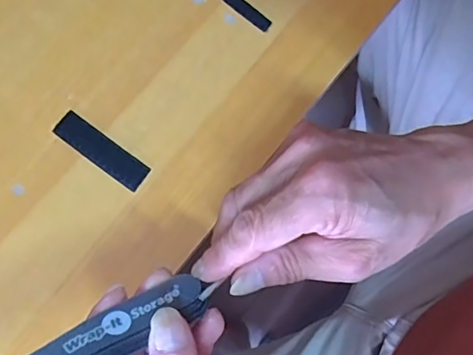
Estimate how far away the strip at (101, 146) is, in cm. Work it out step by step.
Opposite edges: (60, 120), (143, 182)
Actual size ≈ 6.9 cm
Apparent size = √((143 - 60)² + (182 - 120)²) = 104 px
Focal length ≈ 490 px
Distance from the camera = focal length · actual size / apparent size = 490 · 6.9 / 104 = 32.5 cm
